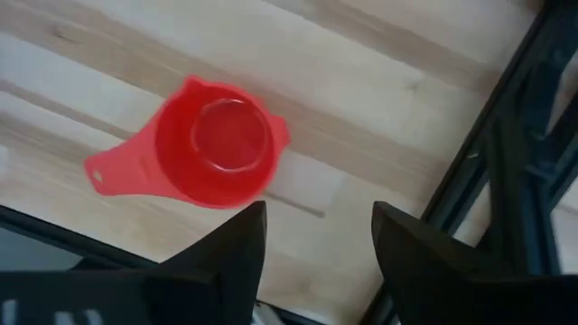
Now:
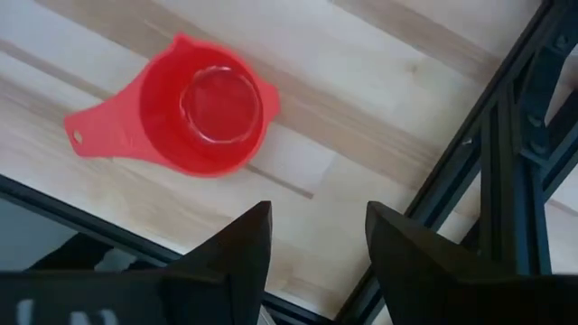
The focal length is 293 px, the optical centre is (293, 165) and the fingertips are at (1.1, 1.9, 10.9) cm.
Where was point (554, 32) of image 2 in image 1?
[551, 47]
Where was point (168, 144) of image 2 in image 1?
[184, 179]
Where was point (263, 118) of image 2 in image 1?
[273, 146]
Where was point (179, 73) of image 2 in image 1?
[190, 110]
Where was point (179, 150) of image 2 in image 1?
[194, 183]
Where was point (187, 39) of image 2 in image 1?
[198, 80]
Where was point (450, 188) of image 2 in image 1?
[459, 199]
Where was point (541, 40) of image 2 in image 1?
[539, 53]
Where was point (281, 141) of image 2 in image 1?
[293, 166]
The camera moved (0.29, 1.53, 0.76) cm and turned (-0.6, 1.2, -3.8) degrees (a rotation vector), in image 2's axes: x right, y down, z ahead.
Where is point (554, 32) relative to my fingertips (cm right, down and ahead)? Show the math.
In image 1: (551, 47)
Lens distortion: small
With the camera's turn undone = (551, 47) rotated by (0.6, -1.2, 3.8) degrees = (548, 63)
Shift in y = 63 − 32 = 31 px
Pixels from centre = 63 − 165 = -102 px
Depth = (focal length × move down − pixels from centre × move ahead) ÷ shift = (293 × 1.53 − (-102) × 0.76) ÷ 31 = (448.29 − (-77.52)) ÷ 31 = 525.81 ÷ 31 = 17.0 cm
Right of the camera ≈ 15.3 cm
Down from the camera ≈ -7.8 cm
From the fingertips = (right, down, depth) − fingertips = (15.3, -7.8, 17.0) − (1.1, 1.9, 10.9) = (14.2, -9.7, 6.1) cm
If I closed now, would that point be between the fingertips? no
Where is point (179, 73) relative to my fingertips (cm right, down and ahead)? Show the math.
In image 1: (190, 110)
Lens distortion: small
With the camera's turn undone = (190, 110) rotated by (0.6, -1.2, 3.8) degrees = (187, 99)
Shift in y = 99 − 73 = 26 px
Pixels from centre = 99 − 165 = -66 px
Depth = (focal length × move down − pixels from centre × move ahead) ÷ shift = (293 × 1.53 − (-66) × 0.76) ÷ 26 = (448.29 − (-50.16)) ÷ 26 = 498.45 ÷ 26 = 19.2 cm
Right of the camera = (x − centre x) × depth ÷ focal length = (179 − 293) × 19.2 ÷ 293 = -7.5 cm
Down from the camera = (y − centre y) × depth ÷ focal length = (73 − 165) × 19.2 ÷ 293 = -6.0 cm
From the fingertips = (right, down, depth) − fingertips = (-7.5, -6.0, 19.2) − (1.1, 1.9, 10.9) = (-8.6, -7.9, 8.3) cm
If I closed now, would that point be between the fingertips? no
